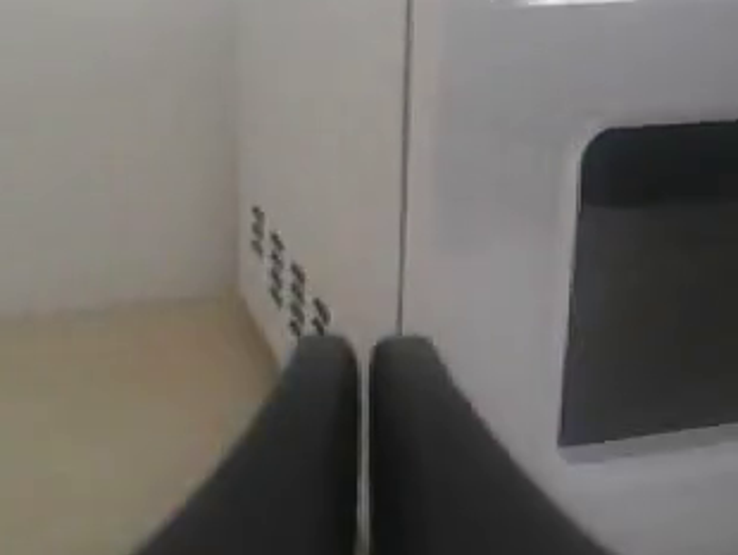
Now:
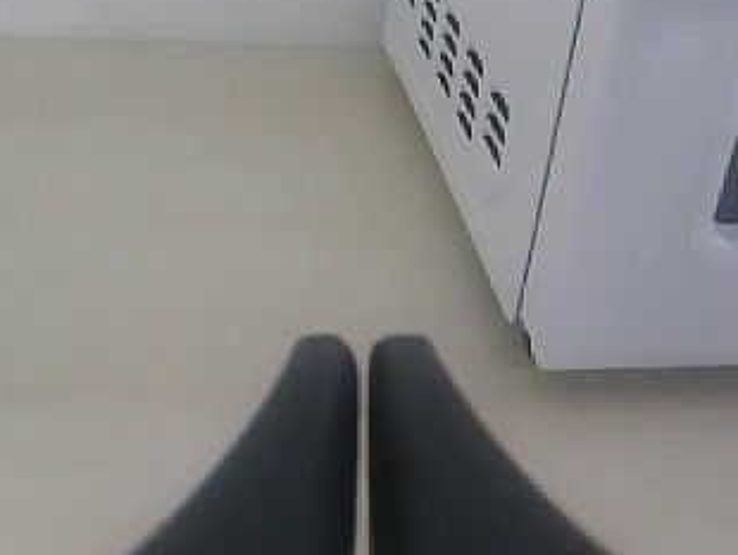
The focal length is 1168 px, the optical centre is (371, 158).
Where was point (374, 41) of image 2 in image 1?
[228, 290]
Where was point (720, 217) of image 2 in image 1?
[563, 441]
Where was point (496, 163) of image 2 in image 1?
hidden
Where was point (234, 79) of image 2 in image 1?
[94, 348]
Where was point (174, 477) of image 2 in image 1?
out of view
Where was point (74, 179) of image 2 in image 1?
out of view
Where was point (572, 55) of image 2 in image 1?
[401, 308]
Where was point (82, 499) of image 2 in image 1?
out of view
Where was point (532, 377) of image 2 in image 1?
out of view
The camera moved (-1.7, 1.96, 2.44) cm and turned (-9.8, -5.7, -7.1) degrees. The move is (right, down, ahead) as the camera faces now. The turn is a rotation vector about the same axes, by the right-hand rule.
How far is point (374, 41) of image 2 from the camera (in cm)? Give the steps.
In image 1: (228, 290)
Lens distortion: small
Without the rotation = (228, 290) rotated by (9.8, 5.7, 7.1) degrees = (342, 78)
Parallax in y = 78 − 41 = 37 px
Pixels from centre = 78 − 158 = -80 px
Depth = (focal length × move down − pixels from centre × move ahead) ÷ parallax = (1168 × 1.96 − (-80) × 2.44) ÷ 37 = (2289.28 − (-195.2)) ÷ 37 = 2484.48 ÷ 37 = 67.1 cm
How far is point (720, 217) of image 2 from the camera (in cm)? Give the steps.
In image 1: (563, 441)
Lens distortion: small
Without the rotation = (563, 441) rotated by (9.8, 5.7, 7.1) degrees = (653, 268)
Parallax in x = 653 − 720 = -67 px
Pixels from centre = 653 − 371 = 282 px
Depth = (focal length × move right − pixels from centre × move ahead) ÷ parallax = (1168 × (-1.7) − 282 × 2.44) ÷ (-67) = (-1985.6 − 688.08) ÷ (-67) = -2673.68 ÷ (-67) = 39.9 cm
